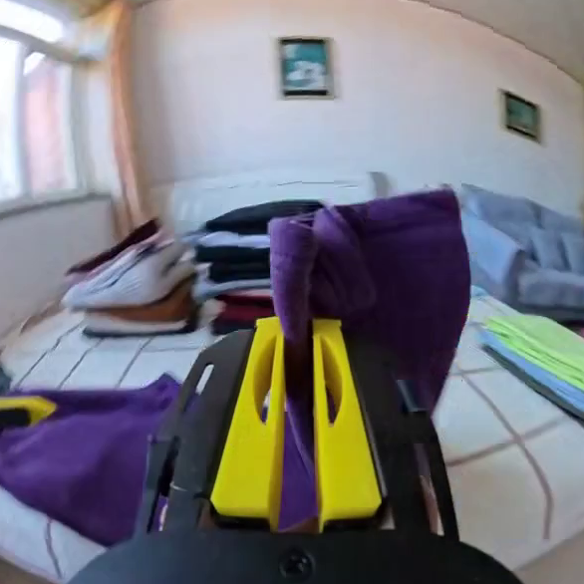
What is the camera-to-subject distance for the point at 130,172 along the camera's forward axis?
1724 mm

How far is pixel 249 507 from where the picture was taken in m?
0.050

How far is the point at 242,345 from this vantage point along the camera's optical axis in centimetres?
10.1

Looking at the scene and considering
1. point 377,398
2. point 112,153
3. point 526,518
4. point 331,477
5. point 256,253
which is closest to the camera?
point 331,477

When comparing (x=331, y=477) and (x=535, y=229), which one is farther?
(x=535, y=229)

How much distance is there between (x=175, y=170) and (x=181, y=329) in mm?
1834

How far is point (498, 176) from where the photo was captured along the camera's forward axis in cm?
206.1

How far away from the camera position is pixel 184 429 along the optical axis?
69mm

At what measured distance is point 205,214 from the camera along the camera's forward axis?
215.1 cm

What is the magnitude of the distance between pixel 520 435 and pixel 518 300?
1.644m

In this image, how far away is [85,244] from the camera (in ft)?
4.796

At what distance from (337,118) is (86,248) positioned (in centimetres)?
193.3

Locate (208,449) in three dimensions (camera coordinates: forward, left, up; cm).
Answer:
(6.3, 2.2, -4.0)

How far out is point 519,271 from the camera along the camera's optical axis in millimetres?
1452

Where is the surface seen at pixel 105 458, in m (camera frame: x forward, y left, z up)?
(0.290, 0.264, -0.211)

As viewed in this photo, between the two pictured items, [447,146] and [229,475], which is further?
[447,146]

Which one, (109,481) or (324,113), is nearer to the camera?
(109,481)

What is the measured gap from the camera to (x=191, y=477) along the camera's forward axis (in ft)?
0.184

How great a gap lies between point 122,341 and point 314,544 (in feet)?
2.649

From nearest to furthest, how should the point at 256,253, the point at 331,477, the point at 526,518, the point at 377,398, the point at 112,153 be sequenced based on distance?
the point at 331,477
the point at 377,398
the point at 526,518
the point at 256,253
the point at 112,153

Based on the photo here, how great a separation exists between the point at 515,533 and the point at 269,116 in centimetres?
245.6

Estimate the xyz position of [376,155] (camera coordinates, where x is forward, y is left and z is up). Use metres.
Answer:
(2.065, -0.632, 1.087)

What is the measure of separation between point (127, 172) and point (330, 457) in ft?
7.240
